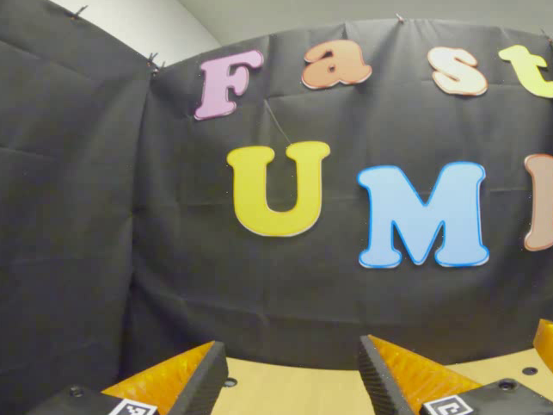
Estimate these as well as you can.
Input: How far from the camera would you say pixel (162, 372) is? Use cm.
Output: 10.6 cm
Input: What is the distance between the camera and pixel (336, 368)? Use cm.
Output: 71.0 cm
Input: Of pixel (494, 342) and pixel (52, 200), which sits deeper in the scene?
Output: pixel (52, 200)
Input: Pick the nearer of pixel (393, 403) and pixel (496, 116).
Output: pixel (393, 403)
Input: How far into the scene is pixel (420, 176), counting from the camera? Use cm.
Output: 76.5 cm
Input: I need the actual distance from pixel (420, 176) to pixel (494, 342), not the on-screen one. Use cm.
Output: 65.3 cm
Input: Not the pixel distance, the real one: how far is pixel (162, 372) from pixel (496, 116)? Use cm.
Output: 113.9 cm
